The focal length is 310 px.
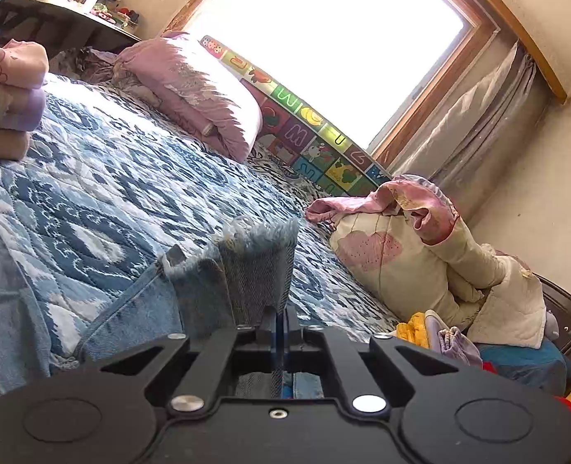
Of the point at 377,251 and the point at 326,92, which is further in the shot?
the point at 326,92

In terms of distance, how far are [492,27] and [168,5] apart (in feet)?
6.73

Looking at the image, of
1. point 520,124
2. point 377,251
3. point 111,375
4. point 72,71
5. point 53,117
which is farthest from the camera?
point 520,124

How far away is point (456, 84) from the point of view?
1.51 meters

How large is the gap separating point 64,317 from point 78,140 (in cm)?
39.1

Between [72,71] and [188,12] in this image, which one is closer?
[72,71]

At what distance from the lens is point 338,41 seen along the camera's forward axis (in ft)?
5.00

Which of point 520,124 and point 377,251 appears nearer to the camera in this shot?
point 377,251

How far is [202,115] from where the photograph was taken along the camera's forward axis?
1042mm

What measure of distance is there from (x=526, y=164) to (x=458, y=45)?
893 millimetres

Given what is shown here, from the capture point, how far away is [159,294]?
292 millimetres

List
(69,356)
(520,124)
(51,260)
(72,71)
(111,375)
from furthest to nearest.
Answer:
(520,124) → (72,71) → (51,260) → (69,356) → (111,375)

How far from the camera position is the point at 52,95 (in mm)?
493

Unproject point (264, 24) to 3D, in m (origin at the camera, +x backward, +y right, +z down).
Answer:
(-1.454, -0.114, -1.172)

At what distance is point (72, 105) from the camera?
53.8cm

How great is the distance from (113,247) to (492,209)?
2063 mm

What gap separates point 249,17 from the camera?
1.43 meters

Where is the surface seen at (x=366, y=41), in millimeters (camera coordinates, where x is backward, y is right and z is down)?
(-1530, 480, -1131)

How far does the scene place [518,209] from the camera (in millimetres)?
1457

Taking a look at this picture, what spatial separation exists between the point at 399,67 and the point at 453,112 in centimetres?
43.1

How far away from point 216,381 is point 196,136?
44.61 inches

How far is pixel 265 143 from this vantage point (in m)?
1.64

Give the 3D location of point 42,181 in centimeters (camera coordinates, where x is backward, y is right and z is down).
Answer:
(-29.5, -30.5, -6.8)
